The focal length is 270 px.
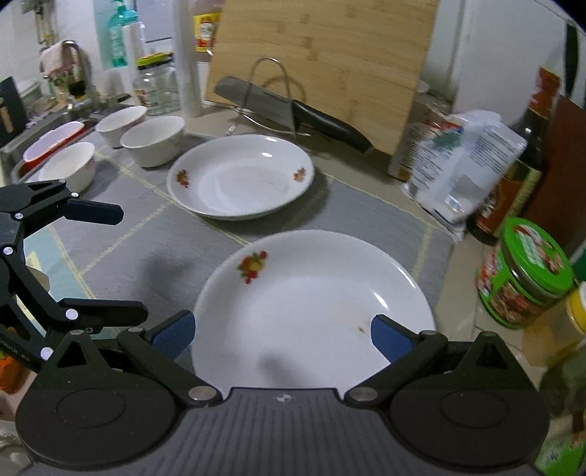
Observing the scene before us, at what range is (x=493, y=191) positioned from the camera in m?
0.248

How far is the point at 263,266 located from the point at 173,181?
169 millimetres

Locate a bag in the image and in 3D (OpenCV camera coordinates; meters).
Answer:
[462, 168], at (0.208, -0.097, 0.260)

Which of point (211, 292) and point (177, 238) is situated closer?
point (211, 292)

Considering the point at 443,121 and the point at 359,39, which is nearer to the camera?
the point at 359,39

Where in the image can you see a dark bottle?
[520,165]

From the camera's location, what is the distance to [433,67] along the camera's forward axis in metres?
0.345

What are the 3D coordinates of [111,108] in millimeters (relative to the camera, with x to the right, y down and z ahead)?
(-483, -401, 574)

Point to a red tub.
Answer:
(51, 143)

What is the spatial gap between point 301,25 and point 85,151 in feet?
1.302

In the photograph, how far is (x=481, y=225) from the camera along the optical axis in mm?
282

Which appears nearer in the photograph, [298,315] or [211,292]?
[211,292]

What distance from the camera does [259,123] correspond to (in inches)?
17.39

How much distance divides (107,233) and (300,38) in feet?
1.236

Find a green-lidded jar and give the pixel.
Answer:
[524,271]

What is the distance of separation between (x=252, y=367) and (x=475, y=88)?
0.440 meters

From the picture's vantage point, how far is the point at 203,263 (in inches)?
10.52

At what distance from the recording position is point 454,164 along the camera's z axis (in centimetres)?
26.8

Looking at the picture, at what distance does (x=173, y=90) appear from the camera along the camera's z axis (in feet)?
1.680

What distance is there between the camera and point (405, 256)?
27.6cm

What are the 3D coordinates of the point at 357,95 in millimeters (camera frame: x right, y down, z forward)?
(97, -206, 309)
